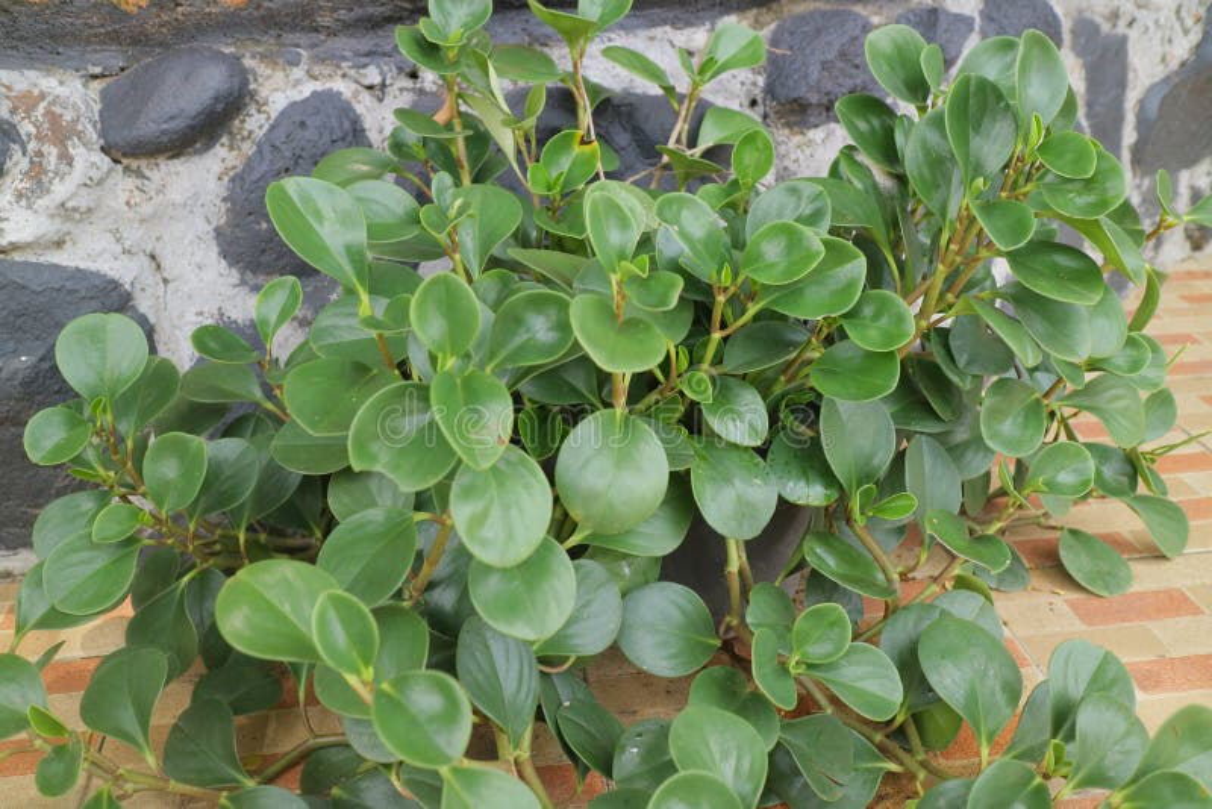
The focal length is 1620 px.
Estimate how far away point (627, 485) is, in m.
0.790
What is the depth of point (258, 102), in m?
1.035
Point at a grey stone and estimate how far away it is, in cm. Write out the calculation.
Location: (274, 164)
Endpoints: (234, 267), (334, 90)
Size in pixels = √((334 − 234)² + (267 − 90)²) = 203 px
True size ≈ 13.1 cm
Depth = focal length × true size / size in pixels = 1620 × 13.1 / 203 = 104.5 cm
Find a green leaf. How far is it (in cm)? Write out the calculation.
Location: (971, 674)
Endpoints: (937, 620), (1003, 726)
Size in pixels = √((1003 − 937)² + (726 − 620)²) = 125 px
True size ≈ 6.5 cm
Depth = focal length × true size / size in pixels = 1620 × 6.5 / 125 = 84.2 cm
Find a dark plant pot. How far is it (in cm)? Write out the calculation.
Location: (712, 555)
Endpoints: (667, 580), (806, 526)
Size in pixels = √((806 − 667)² + (580 − 526)²) = 149 px
True size ≈ 9.1 cm
Depth = focal length × true size / size in pixels = 1620 × 9.1 / 149 = 98.9 cm
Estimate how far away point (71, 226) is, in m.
1.016
